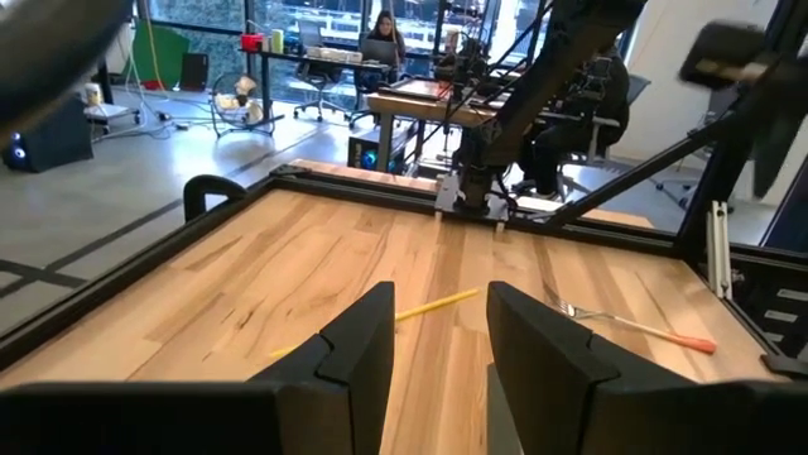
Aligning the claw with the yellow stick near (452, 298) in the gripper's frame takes 4.5 cm to the right and 19.5 cm down.
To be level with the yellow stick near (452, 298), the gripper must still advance 35.1 cm.
